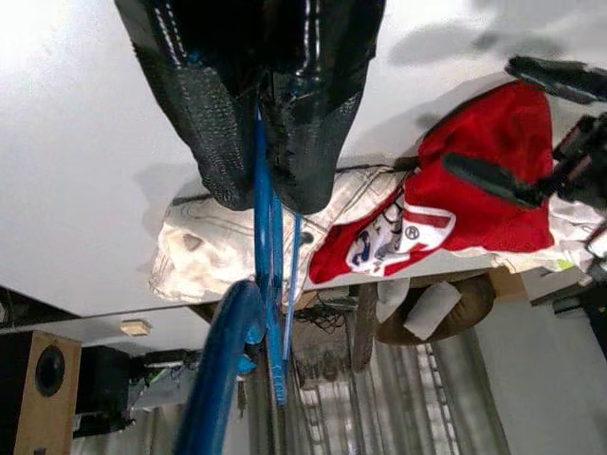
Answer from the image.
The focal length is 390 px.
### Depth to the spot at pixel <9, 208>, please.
0.400m

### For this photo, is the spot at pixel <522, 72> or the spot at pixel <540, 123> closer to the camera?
the spot at pixel <522, 72>

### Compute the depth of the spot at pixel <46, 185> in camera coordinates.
0.371m

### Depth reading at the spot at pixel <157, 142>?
0.338m

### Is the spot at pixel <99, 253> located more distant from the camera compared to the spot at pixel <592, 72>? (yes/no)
yes

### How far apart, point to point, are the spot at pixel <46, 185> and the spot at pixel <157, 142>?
0.131m

